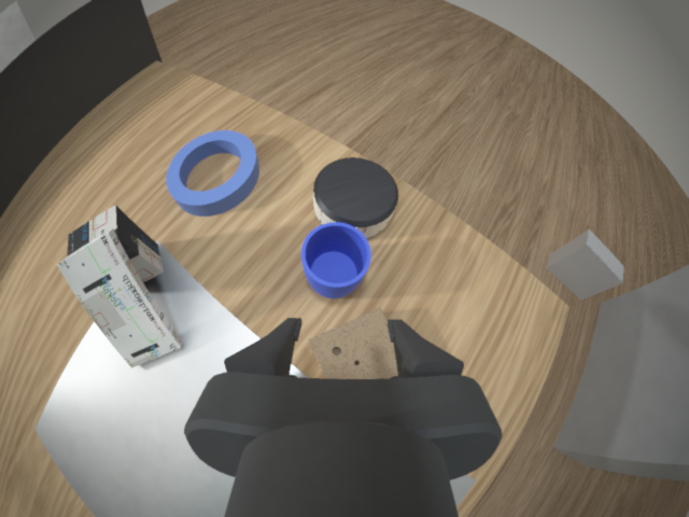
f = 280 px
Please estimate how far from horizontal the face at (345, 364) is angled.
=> 0°
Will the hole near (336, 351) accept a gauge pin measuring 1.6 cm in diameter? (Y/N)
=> N
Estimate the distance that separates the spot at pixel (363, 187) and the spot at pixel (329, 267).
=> 8.4 cm
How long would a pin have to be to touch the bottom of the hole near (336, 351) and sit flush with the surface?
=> 1.2 cm
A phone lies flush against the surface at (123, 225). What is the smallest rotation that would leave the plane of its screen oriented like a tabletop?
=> 90°
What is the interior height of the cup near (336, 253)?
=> 4.8 cm
